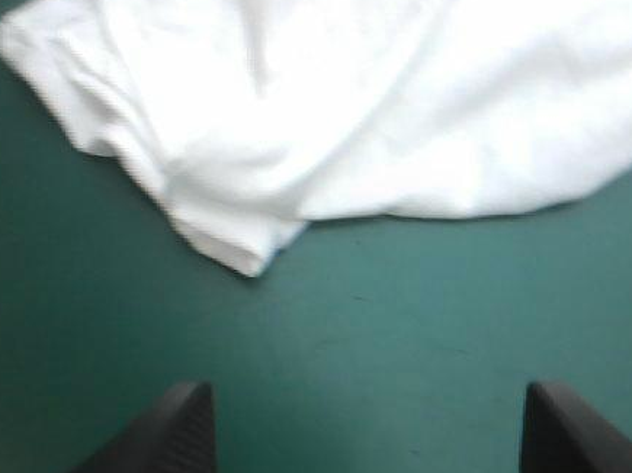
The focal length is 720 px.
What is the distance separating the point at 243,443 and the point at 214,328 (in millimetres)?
46

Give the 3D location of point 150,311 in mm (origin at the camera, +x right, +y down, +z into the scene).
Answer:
(-65, 29, 287)

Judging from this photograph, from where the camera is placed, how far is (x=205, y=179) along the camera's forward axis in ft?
0.94

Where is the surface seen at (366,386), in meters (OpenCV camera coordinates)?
(0.020, 0.061, 0.288)

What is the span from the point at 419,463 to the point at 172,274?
124 mm

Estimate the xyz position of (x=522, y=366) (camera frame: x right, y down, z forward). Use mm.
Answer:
(86, 54, 294)

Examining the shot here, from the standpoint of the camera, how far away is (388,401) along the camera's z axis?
28.7 centimetres

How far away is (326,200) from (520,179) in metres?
0.09

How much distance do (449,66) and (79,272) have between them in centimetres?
17.8

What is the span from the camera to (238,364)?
0.29 m

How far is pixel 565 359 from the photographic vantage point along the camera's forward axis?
0.973 ft

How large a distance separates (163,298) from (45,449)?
6.9 cm

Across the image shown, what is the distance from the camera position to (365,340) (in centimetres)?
29.1

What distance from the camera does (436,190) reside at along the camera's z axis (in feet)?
1.00

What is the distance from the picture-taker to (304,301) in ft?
0.96

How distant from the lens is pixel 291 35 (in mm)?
311

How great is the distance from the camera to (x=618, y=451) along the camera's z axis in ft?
0.29

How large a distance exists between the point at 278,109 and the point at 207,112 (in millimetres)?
29
